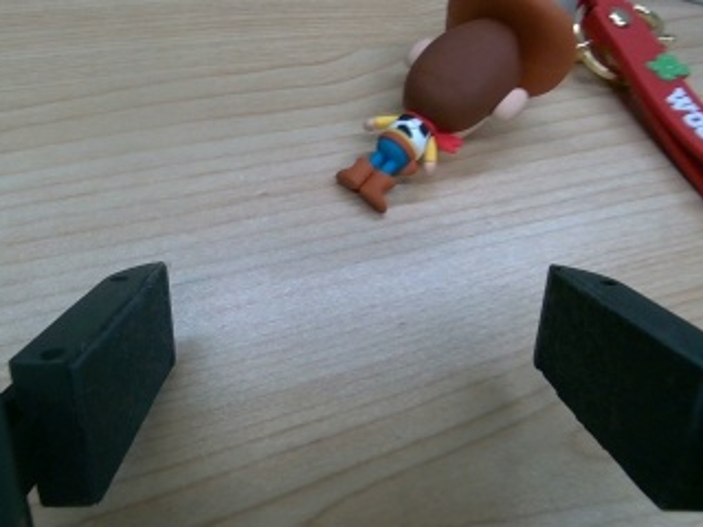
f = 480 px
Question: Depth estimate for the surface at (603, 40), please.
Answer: 16 cm.

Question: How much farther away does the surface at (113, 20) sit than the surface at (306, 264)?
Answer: 3 cm.

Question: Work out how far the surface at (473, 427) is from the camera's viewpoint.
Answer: 10 cm.

